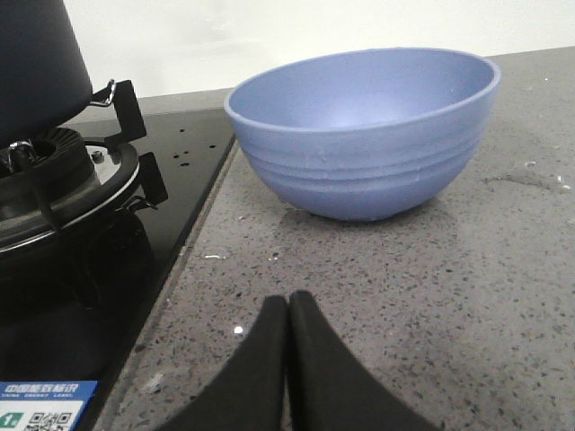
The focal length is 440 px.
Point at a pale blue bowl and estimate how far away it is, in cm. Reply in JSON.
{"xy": [356, 135], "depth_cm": 18.5}
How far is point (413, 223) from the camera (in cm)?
25.0
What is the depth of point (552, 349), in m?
0.167
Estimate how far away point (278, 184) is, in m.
0.229
